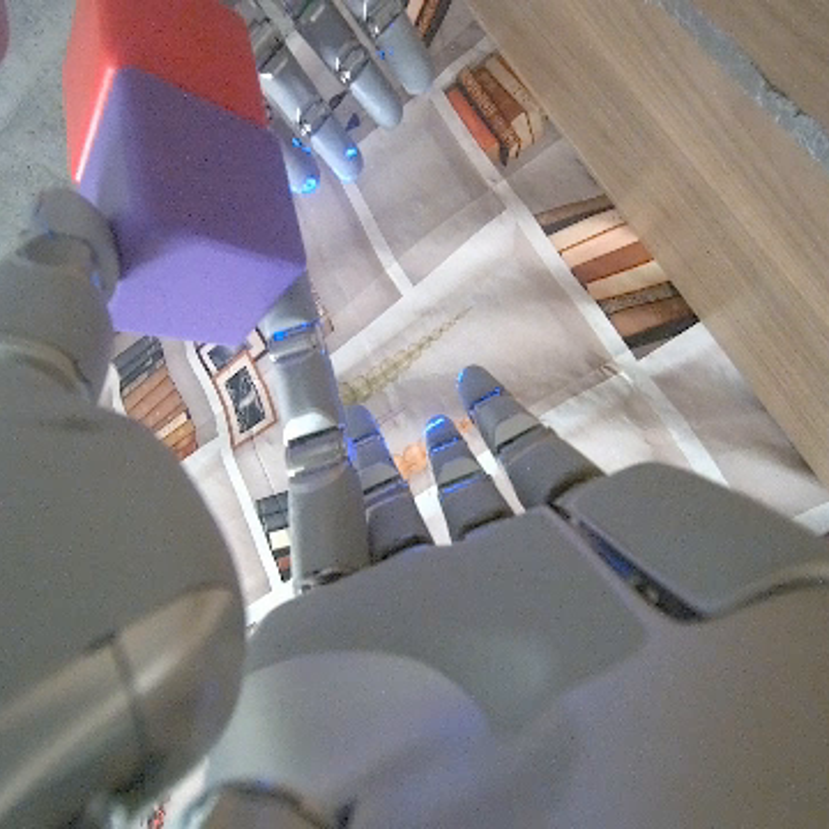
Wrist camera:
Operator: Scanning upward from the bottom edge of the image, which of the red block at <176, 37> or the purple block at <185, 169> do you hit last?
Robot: the red block
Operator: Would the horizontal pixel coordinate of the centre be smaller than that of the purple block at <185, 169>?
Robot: no
